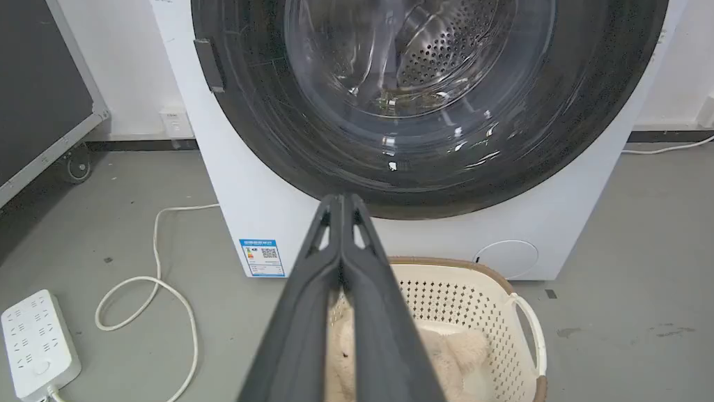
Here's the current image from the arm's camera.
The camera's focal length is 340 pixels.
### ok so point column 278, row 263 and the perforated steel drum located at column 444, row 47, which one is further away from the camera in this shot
point column 278, row 263

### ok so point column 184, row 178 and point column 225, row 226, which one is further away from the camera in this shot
point column 184, row 178

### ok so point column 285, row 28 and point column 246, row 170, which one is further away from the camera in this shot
point column 246, row 170

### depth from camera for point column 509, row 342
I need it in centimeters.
49.8

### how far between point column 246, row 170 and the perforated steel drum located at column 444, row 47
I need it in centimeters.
32.9

